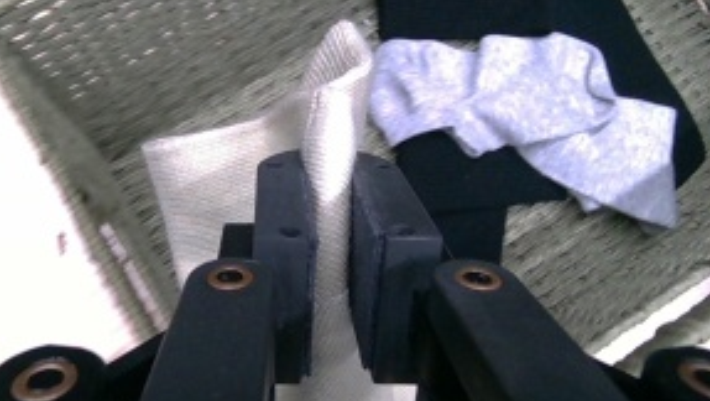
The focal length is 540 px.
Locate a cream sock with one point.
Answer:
(233, 186)

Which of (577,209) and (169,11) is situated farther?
(577,209)

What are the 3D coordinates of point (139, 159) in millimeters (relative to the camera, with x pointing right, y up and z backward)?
(-129, 25, -309)

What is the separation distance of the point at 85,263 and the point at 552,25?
31.9 cm

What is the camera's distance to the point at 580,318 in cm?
30.3

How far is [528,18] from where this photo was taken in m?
0.347

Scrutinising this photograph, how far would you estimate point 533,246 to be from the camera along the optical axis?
13.13 inches

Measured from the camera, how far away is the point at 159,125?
1.030 ft

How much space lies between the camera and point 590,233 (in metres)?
0.339

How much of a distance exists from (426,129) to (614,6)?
15.7cm

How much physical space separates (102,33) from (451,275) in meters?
0.246

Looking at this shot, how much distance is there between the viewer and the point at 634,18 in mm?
368

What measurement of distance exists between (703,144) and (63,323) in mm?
399

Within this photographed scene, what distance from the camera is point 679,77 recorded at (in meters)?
0.365

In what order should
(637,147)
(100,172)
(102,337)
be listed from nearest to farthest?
1. (100,172)
2. (102,337)
3. (637,147)

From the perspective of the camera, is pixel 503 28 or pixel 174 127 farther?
pixel 503 28

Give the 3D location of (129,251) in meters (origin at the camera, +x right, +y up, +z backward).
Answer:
(-0.104, -0.023, -0.237)

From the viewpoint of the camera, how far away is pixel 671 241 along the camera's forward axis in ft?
1.105
